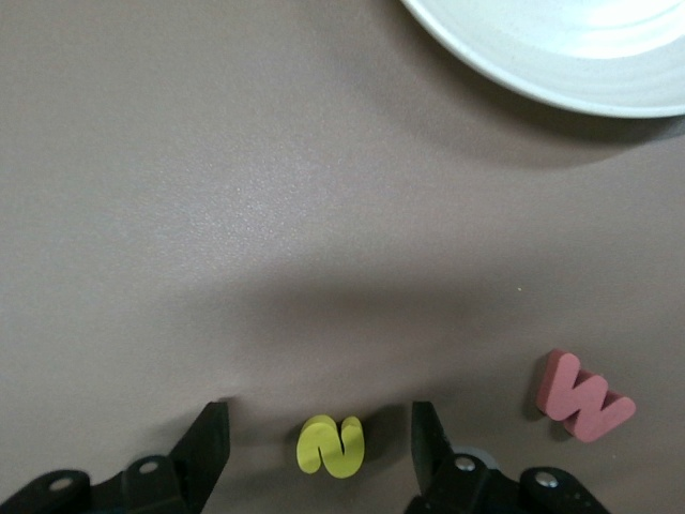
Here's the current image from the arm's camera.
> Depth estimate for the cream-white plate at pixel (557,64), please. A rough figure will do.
0.15m
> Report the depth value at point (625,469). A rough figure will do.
0.16m
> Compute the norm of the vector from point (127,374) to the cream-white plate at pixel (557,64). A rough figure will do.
0.19m
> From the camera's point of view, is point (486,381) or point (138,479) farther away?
Point (486,381)
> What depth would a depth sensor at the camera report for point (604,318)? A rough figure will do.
0.16m
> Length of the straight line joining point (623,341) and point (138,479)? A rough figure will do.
0.17m
